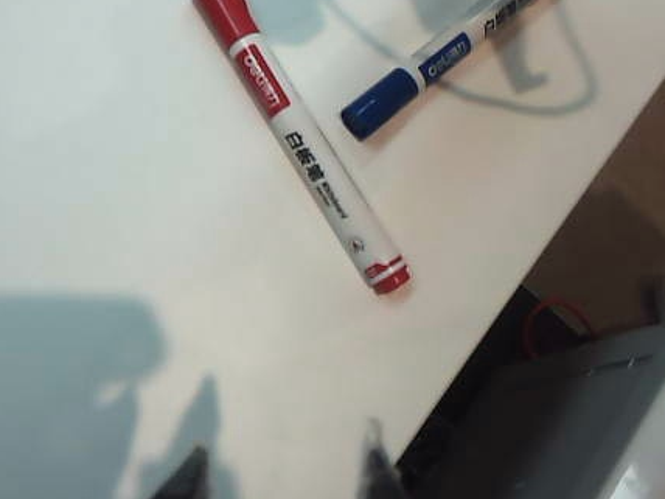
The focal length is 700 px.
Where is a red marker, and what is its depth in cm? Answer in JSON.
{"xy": [367, 244], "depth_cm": 26.6}
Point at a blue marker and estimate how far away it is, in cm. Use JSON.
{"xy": [443, 52], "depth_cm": 29.3}
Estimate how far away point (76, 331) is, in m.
0.242
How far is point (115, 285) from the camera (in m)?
0.249
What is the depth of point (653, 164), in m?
1.185
